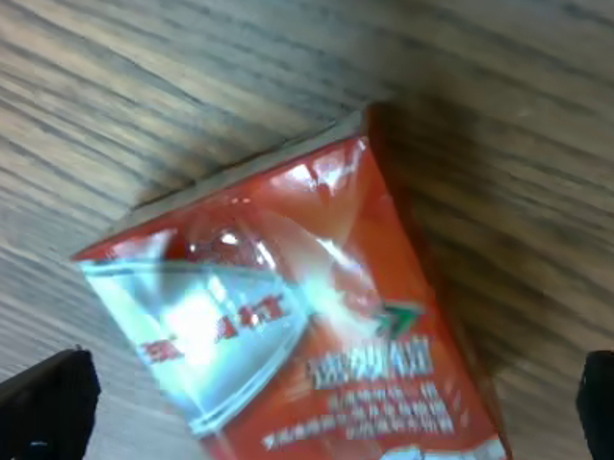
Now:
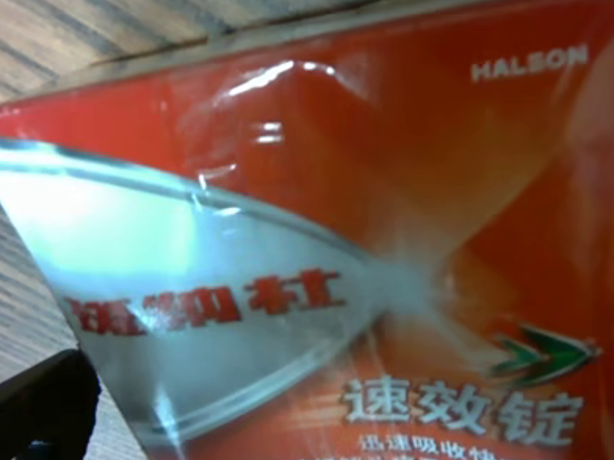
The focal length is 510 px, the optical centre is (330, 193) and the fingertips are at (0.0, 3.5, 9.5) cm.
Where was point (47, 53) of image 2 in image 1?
[114, 188]
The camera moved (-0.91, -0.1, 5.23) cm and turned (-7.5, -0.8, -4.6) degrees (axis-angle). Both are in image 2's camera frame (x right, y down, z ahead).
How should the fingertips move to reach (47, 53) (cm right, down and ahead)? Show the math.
Match in image 1: (114, 188)
Lens distortion: small
Without the rotation = (114, 188) rotated by (7.5, 0.8, 4.6) degrees = (124, 104)
Disparity in x = 124 - 47 = 77 px
Pixels from centre = 124 - 330 = -206 px
Depth = (focal length × move right - pixels from centre × move ahead) / disparity = (510 × (-0.91) - (-206) × 5.23) / 77 = (-464.1 - (-1077.38)) / 77 = 613.28 / 77 = 8.0 cm
Right of the camera = (x - centre x) × depth / focal length = (47 - 330) × 8.0 / 510 = -4.4 cm
Down from the camera = (y - centre y) × depth / focal length = (53 - 193) × 8.0 / 510 = -2.2 cm
From the fingertips = (right, down, depth) - fingertips = (-4.4, -2.2, 8.0) - (0.0, 3.5, 9.5) = (-4.4, -5.7, -1.5) cm
Would the fingertips close on that exact spot? no
